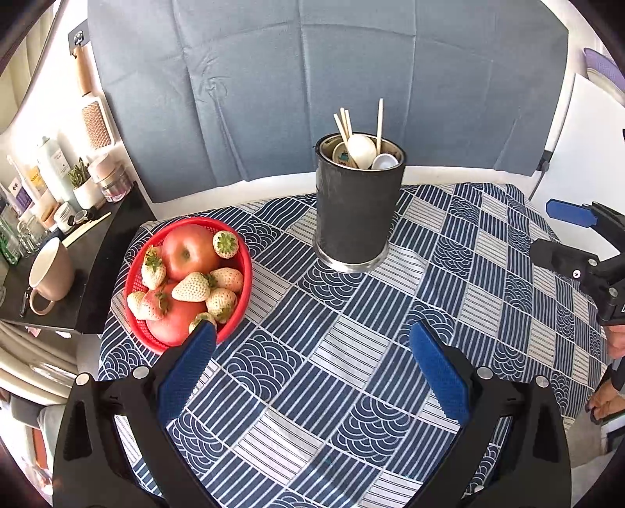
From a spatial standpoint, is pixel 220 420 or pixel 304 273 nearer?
pixel 220 420

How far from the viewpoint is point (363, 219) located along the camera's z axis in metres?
0.273

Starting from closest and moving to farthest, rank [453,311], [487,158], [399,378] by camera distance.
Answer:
[399,378], [453,311], [487,158]

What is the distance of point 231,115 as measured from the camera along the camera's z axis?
36.5cm

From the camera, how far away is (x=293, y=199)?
444mm

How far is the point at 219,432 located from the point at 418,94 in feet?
2.070

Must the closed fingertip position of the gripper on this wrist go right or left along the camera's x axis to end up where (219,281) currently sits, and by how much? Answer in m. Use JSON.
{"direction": "left", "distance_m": 0.102}

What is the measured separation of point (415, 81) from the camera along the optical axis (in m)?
0.343

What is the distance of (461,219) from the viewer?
0.410 meters

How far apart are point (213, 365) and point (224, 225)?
0.177m

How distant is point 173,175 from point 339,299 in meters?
0.422

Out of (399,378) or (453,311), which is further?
(453,311)

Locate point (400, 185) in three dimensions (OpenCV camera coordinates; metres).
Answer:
(0.104, -0.081, 0.260)

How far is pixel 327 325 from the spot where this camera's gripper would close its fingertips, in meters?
0.172

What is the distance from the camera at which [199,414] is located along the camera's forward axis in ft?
0.709

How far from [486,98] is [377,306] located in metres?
0.538

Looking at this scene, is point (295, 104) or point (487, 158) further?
point (487, 158)

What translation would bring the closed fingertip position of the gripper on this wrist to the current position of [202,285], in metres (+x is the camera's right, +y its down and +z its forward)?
(-0.112, -0.003, 0.096)

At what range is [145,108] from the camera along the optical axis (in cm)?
30.4

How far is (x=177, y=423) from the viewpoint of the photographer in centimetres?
20.5

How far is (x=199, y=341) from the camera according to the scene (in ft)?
0.307

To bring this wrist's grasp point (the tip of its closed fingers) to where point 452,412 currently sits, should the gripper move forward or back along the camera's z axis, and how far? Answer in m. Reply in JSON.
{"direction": "back", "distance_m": 0.069}

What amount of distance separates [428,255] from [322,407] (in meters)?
0.277

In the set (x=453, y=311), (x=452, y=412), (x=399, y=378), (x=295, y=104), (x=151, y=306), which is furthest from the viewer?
(x=295, y=104)

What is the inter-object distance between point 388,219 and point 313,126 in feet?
0.816

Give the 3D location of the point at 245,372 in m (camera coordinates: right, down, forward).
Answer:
(-0.078, 0.141, 0.255)

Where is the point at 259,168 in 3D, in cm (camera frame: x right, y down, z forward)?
(-10.6, -17.7, 46.8)
